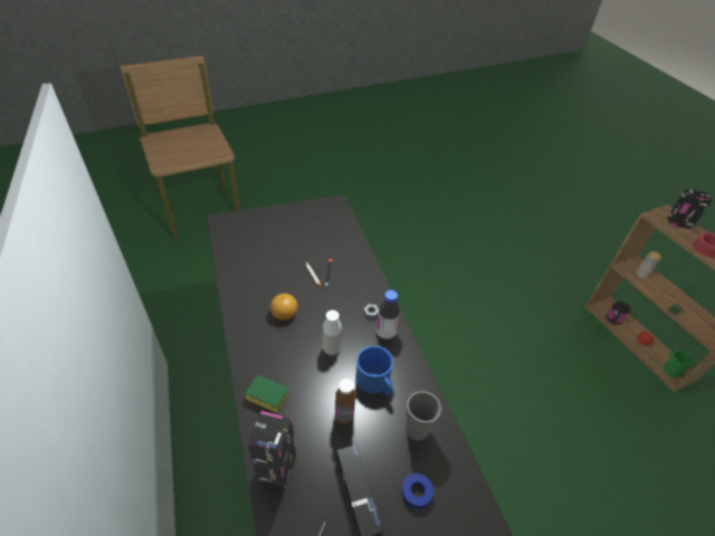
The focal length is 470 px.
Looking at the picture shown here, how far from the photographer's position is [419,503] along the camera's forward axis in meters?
1.010

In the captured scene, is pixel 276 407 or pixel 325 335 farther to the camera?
pixel 325 335

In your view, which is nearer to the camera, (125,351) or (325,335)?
(325,335)

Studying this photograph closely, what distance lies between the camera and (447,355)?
2.288 m

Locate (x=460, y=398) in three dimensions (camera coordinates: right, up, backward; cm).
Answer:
(46.4, -58.4, -212.9)

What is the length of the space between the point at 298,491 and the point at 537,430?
4.485 ft

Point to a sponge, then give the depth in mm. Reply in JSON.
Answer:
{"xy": [267, 393], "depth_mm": 1162}

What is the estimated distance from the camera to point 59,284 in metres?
1.043

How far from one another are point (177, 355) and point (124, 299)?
2.237 feet

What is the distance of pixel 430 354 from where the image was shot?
7.505 feet

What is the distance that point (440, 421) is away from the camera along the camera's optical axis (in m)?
1.165

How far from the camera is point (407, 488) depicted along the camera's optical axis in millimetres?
1030

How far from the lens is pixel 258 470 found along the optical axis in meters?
1.001

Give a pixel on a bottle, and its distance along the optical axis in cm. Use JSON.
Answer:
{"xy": [345, 402], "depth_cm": 107.8}

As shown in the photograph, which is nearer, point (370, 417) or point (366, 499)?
point (366, 499)

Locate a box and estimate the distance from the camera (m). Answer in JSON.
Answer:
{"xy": [273, 448], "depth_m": 0.910}

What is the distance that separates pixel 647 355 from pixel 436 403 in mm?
1769

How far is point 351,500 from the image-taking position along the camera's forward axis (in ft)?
3.235

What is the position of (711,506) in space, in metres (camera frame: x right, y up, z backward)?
(1.378, -0.930, -1.848)

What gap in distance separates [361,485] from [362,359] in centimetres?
32.0
